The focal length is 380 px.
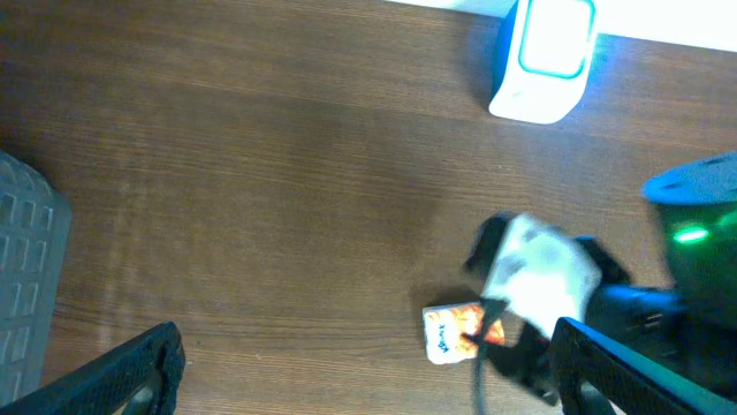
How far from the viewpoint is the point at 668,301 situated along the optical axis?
0.637 feet

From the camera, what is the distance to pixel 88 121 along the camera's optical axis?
0.407 m

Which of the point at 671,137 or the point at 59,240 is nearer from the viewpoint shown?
the point at 59,240

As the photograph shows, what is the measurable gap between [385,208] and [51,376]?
1.200ft

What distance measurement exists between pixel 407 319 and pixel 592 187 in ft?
0.902

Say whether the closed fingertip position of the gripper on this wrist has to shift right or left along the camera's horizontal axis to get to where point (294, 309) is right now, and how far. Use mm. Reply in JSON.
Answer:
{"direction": "left", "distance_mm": 78}

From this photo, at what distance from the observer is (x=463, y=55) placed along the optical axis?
0.466m

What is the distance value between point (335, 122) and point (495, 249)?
10.64 inches

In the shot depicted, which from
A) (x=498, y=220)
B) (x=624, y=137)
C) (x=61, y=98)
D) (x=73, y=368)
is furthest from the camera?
(x=624, y=137)

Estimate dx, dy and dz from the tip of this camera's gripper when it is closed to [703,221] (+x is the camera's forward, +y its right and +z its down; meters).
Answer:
(0.057, 0.137, -0.028)

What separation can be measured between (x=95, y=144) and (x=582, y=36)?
537mm

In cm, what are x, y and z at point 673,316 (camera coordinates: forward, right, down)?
(18.9, 15.4, 5.5)

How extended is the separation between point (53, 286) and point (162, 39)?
291mm

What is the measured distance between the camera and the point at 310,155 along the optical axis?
0.423 m

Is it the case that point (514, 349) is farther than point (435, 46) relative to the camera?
No

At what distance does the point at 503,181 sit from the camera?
17.25 inches

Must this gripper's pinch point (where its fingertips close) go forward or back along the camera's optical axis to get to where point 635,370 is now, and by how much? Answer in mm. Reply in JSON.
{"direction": "back", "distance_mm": 28}

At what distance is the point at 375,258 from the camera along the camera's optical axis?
0.406 m

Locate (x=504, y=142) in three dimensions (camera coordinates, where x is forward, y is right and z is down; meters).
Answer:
(0.448, 0.161, -0.080)

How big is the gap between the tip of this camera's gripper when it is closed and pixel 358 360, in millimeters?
313

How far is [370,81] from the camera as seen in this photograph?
448mm

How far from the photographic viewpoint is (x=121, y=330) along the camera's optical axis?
368 millimetres

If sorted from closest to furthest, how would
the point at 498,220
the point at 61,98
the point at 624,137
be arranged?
the point at 498,220
the point at 61,98
the point at 624,137

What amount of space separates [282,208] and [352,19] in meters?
0.252

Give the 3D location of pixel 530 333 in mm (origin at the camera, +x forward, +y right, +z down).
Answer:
(243, 104, 82)

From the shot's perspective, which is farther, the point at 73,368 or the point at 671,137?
the point at 671,137

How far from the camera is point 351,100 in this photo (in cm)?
44.1
